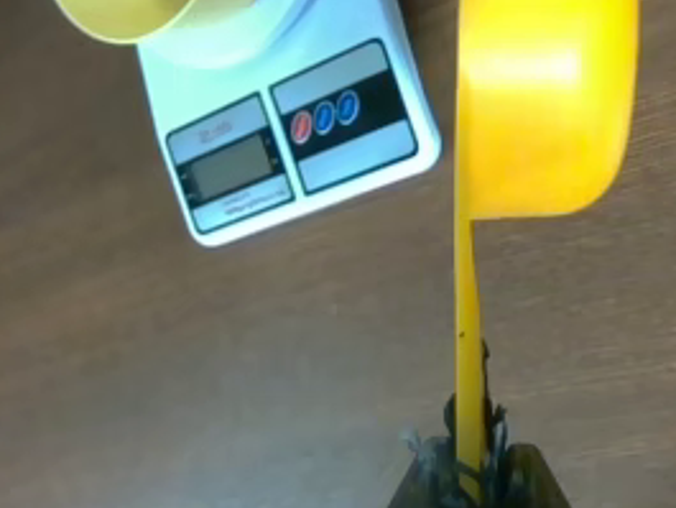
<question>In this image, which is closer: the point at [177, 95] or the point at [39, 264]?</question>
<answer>the point at [177, 95]</answer>
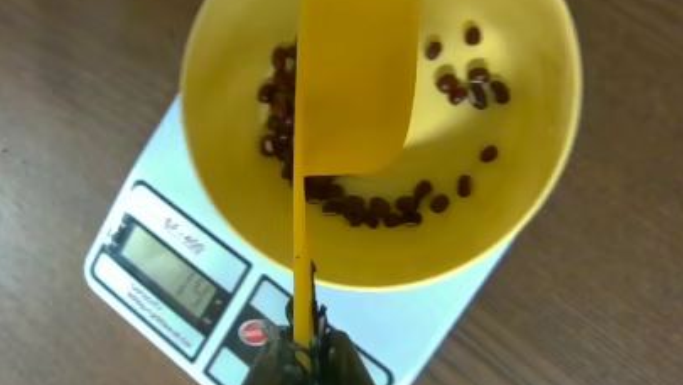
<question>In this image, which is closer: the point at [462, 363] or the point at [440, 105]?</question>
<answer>the point at [440, 105]</answer>
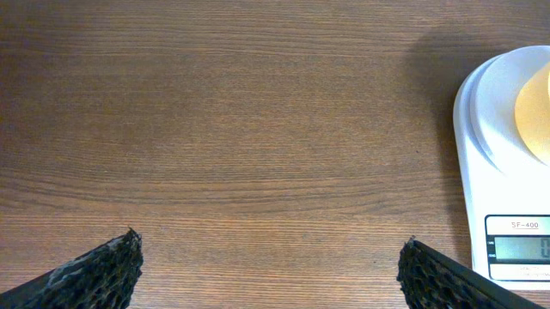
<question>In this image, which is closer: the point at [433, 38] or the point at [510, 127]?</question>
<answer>the point at [510, 127]</answer>
